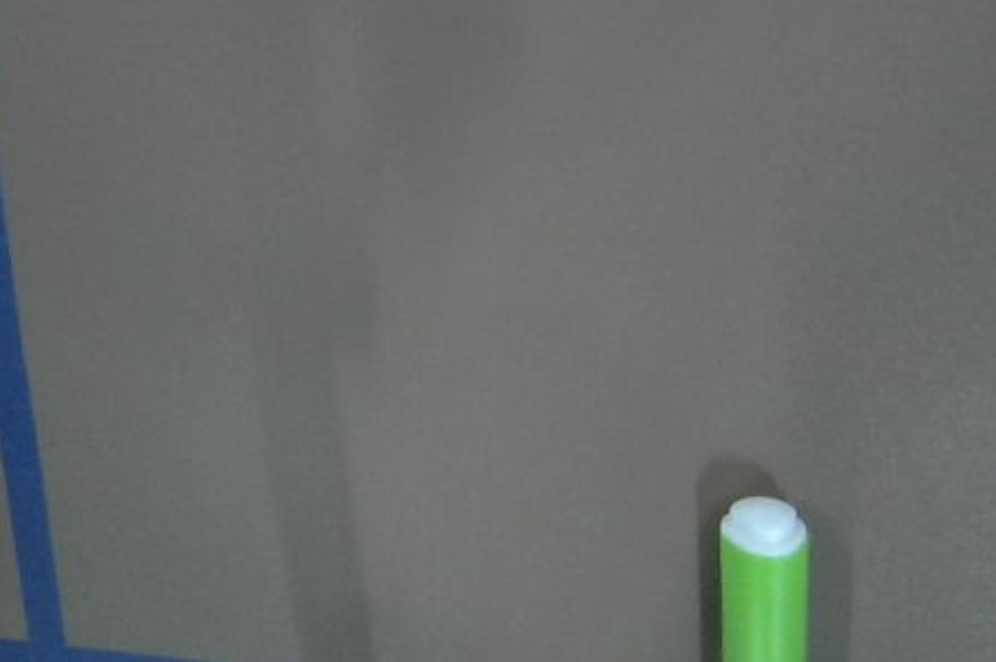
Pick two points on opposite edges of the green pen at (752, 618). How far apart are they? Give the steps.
Physical span ≈ 1.7 cm
Edge pixels: (721, 618), (807, 618)
Span in pixels = 807 - 721 = 86 px
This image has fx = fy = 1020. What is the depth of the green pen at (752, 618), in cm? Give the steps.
Depth = focal length · physical span / span in pixels = 1020 · 1.7 / 86 = 20.2 cm
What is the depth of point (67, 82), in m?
0.217
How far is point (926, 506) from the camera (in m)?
0.198
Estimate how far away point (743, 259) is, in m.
0.194
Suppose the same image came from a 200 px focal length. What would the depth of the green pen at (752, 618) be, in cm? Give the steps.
Depth = focal length · physical span / span in pixels = 200 · 1.7 / 86 = 4.0 cm
